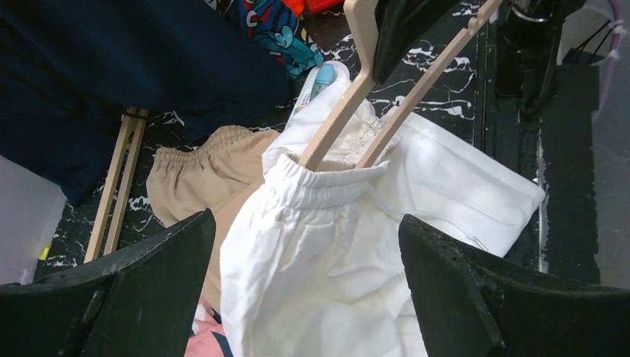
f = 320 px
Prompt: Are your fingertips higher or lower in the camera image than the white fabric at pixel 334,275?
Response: Higher.

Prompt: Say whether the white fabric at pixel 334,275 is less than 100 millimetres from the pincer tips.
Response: No.

